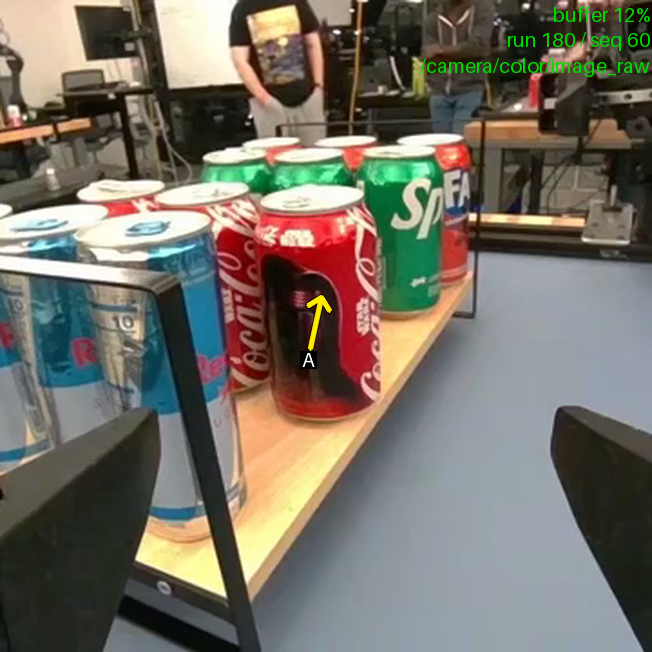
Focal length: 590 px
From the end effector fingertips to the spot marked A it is 19.5 cm.
